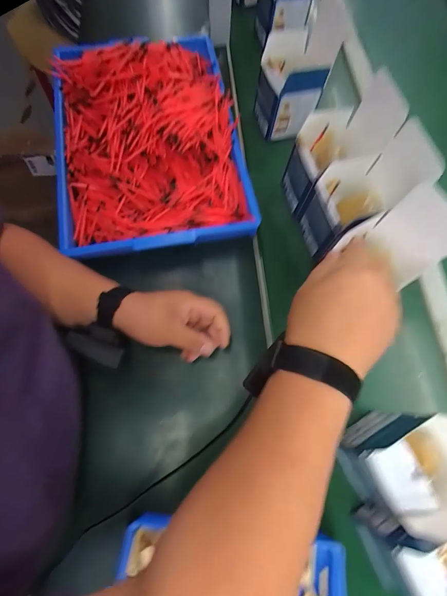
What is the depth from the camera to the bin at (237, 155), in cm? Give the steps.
Edges: (178, 39), (178, 246)
Physical size across the line of sight: about 33.1 cm
Size in pixels = 246 - 39 = 207 px
Focal length: about 290 px
Distance from the camera = focal length * physical size / size in pixels = 290 * 33.1 / 207 = 46.4 cm
